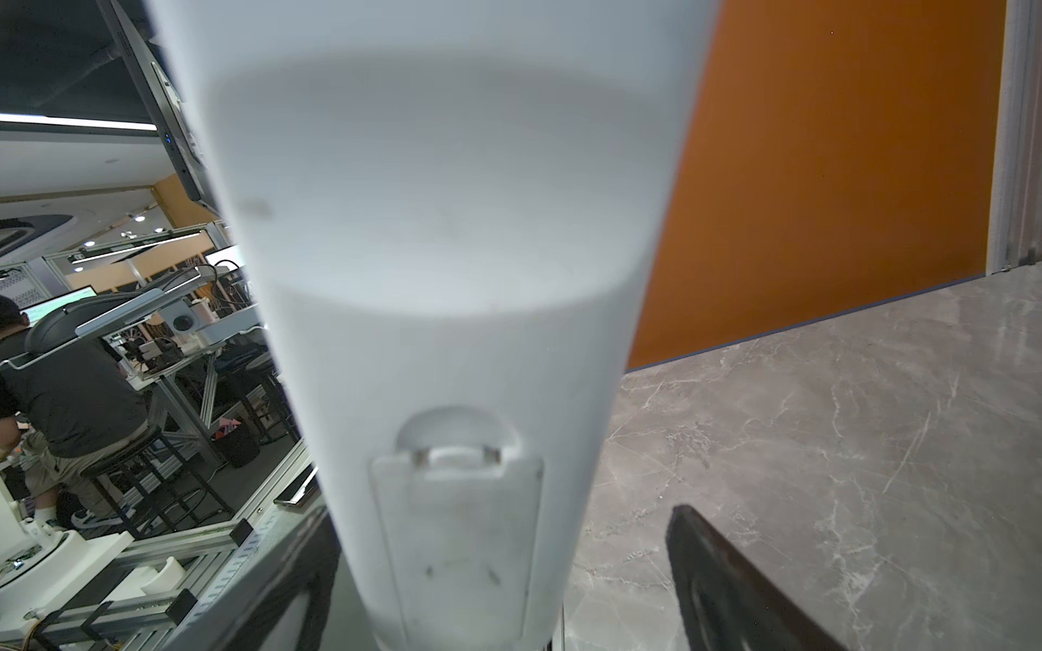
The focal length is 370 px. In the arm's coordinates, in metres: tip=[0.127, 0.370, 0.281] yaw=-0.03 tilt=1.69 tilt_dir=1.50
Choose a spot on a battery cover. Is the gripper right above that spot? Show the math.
Battery cover: at (457, 541)
Going straight down, the gripper lands: below the image
Gap right in the image: about 0.002 m
Gap up in the image: about -0.028 m (measured parallel to the ground, though from here the point appears above the landing spot)
Image right, in the arm's axes = (cos(yaw), sin(yaw)) = (cos(-0.03), sin(-0.03)) = (1.000, -0.030)
Image up, in the arm's axes = (-sin(yaw), cos(yaw)) = (0.030, 1.000)
Move = gap right * image right + gap up * image up = 0.002 * (1.000, -0.030) + (-0.028) * (0.030, 1.000) = (0.001, -0.028) m
Target = tip + move = (0.127, 0.370) + (0.001, -0.028) = (0.128, 0.342) m
Distance to move = sqrt(0.001^2 + (-0.028)^2) = 0.028 m
Lined up (within 0.02 m)? 0.028 >= 0.02, so no
